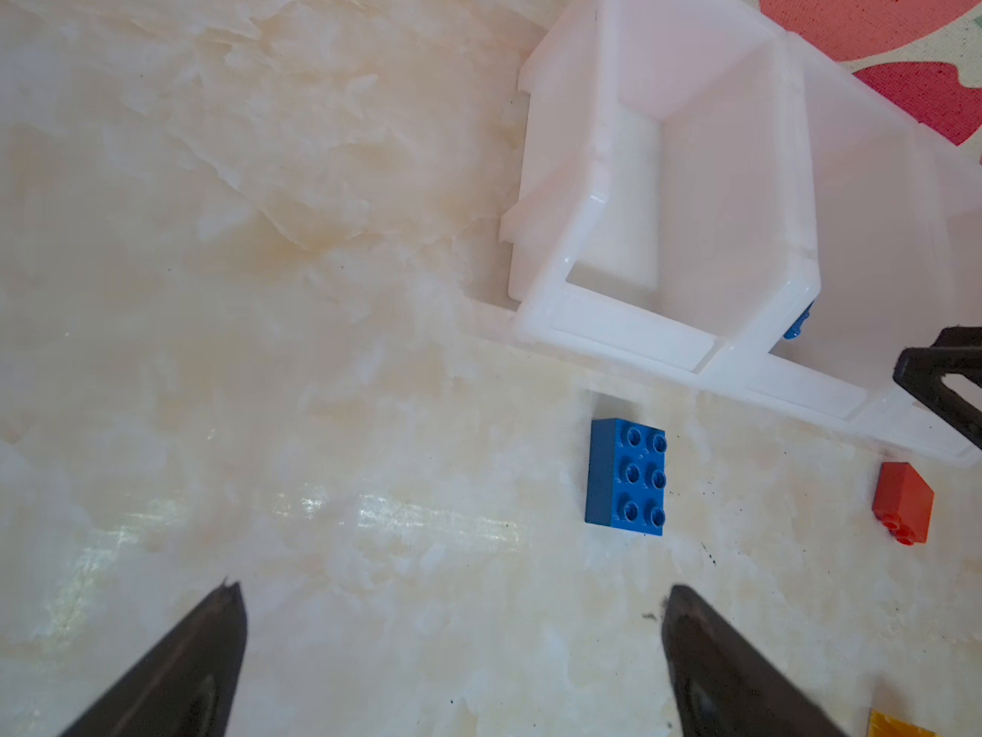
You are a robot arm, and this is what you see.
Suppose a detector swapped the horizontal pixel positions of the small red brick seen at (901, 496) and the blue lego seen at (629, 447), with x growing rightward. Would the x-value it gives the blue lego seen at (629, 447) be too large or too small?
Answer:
too large
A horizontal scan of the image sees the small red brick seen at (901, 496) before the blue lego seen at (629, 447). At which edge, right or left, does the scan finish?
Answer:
left
